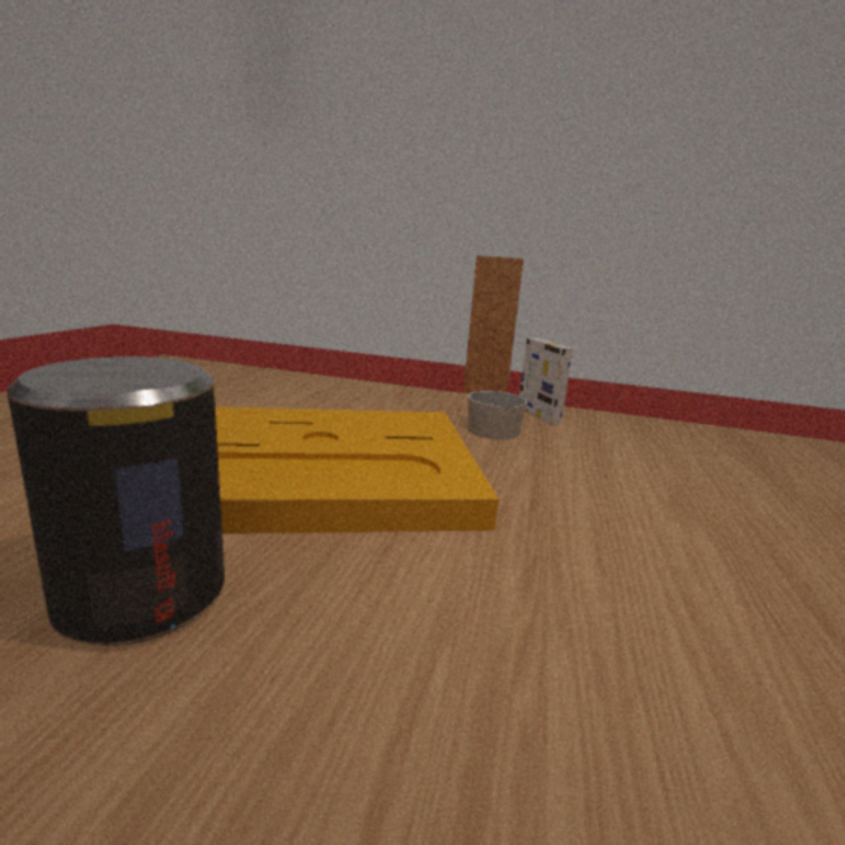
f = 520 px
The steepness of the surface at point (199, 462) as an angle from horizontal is 90 degrees.
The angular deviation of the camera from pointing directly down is 72 degrees.
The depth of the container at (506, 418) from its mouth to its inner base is 31 mm.
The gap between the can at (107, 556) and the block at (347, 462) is 20 mm.
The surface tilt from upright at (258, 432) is 90 degrees.
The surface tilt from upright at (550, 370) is 0 degrees.
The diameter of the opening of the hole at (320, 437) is 28 mm.
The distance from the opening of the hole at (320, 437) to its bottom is 4 mm.
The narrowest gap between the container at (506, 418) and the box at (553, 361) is 45 mm.
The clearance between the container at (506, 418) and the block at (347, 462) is 27 mm.
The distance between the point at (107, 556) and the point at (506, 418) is 359 mm.
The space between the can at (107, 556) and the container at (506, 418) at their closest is 287 mm.
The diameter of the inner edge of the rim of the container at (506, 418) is 55 mm.
